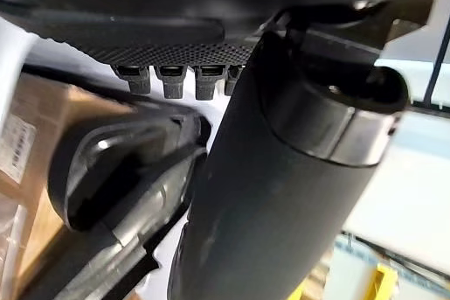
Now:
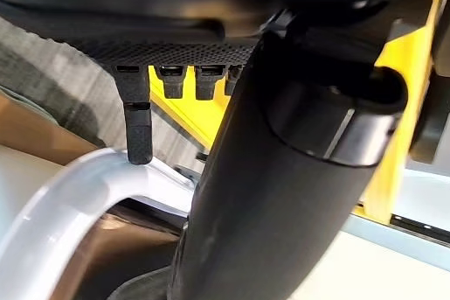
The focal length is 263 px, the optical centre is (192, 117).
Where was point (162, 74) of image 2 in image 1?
on the gripper
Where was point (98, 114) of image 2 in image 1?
hidden
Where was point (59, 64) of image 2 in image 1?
out of view
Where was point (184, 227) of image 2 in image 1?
on the gripper
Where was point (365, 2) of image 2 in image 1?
on the gripper
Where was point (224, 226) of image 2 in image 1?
on the gripper
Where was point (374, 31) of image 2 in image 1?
on the gripper
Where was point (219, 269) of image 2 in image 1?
on the gripper
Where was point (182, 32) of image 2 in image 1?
on the gripper
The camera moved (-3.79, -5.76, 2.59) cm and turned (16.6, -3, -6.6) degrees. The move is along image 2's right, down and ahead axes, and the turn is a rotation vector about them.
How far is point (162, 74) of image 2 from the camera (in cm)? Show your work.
Same point in image 1: it moves with the camera, so can't triangulate
Estimated depth: about 14.7 cm
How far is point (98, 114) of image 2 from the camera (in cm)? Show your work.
Same point in image 1: hidden, so can't triangulate
Estimated depth: about 68.9 cm
